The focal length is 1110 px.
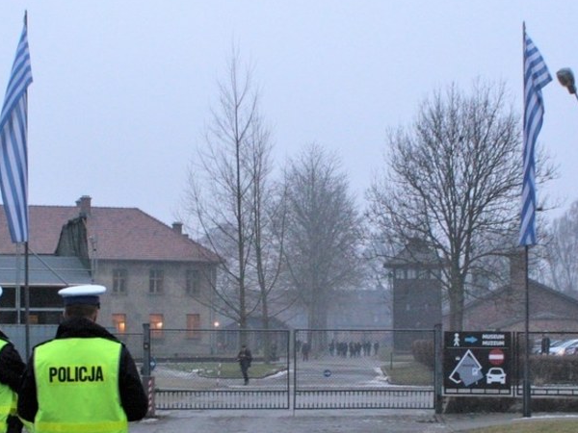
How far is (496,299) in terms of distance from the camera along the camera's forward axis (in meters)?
42.8

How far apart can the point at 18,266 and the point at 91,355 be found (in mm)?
29327

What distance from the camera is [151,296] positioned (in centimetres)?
7086

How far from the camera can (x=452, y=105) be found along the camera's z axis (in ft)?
136

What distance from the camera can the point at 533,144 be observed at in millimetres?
21123

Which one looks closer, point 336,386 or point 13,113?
point 13,113

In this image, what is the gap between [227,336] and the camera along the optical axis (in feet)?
117

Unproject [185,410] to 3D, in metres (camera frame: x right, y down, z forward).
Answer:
(-2.42, 4.54, 25.83)

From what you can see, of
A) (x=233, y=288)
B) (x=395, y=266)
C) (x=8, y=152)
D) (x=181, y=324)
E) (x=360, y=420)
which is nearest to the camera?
(x=8, y=152)

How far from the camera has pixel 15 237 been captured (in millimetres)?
18935

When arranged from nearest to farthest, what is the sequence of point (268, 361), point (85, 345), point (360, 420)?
1. point (85, 345)
2. point (360, 420)
3. point (268, 361)

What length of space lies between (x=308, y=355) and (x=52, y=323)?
28.3 ft

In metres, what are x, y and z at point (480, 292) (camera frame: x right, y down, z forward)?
(7.33, 2.95, 43.10)

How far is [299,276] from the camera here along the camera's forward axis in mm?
64881

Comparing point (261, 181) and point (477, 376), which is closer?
point (477, 376)

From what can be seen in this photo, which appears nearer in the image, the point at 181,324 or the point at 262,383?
the point at 262,383

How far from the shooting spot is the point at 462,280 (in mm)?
40794

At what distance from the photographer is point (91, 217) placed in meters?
72.9

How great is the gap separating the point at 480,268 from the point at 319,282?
25814 millimetres

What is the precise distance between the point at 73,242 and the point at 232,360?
38.9 feet

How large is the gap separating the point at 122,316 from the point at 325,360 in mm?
38134

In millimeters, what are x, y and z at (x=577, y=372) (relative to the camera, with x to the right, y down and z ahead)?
(7125, 3876, 27879)

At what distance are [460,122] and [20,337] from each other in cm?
1949
